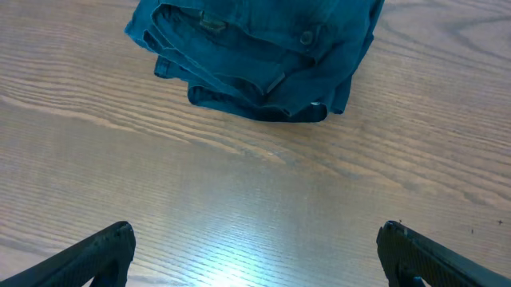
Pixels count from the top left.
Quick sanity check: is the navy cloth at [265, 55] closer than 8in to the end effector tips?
nope
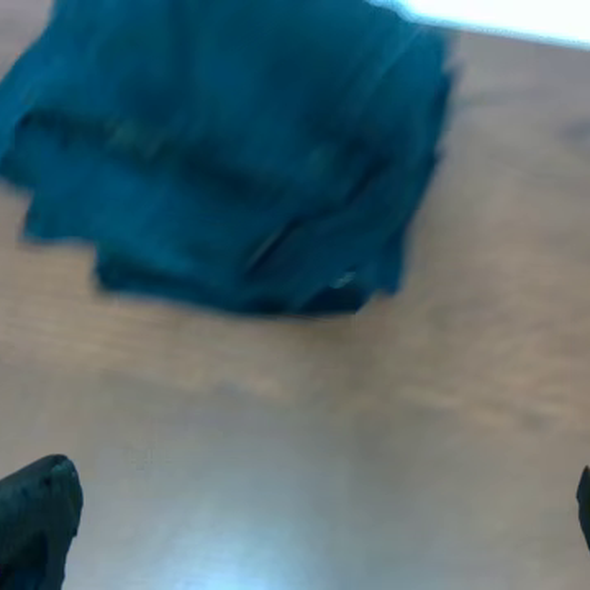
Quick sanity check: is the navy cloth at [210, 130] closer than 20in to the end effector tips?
yep
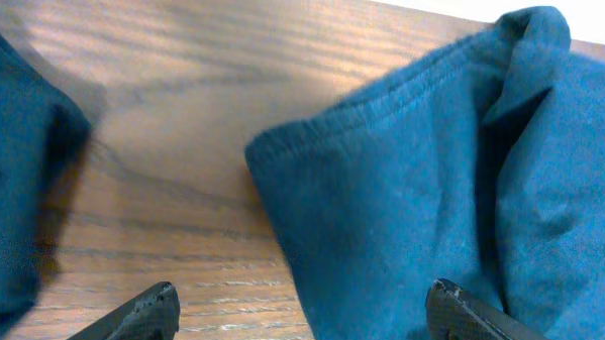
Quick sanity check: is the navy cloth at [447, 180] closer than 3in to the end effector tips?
nope
